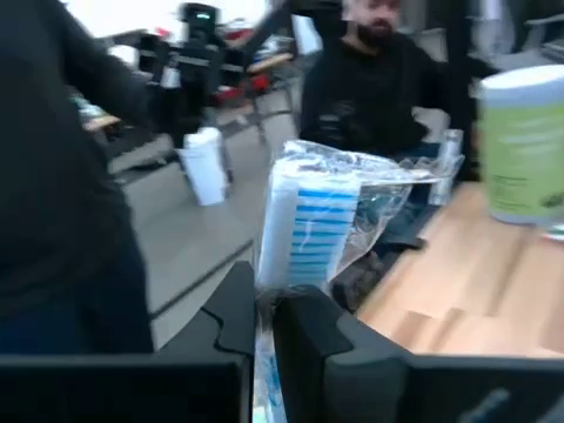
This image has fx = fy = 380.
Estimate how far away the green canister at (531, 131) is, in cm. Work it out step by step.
Physical size ≈ 22.7 cm
Edges: (531, 67), (531, 223)
Apparent size = 223 − 67 = 156 px
Distance = focal length × physical size / apparent size = 380 × 22.7 / 156 = 55.3 cm
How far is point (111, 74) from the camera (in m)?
0.746
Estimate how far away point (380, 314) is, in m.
0.496
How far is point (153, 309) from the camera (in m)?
2.243
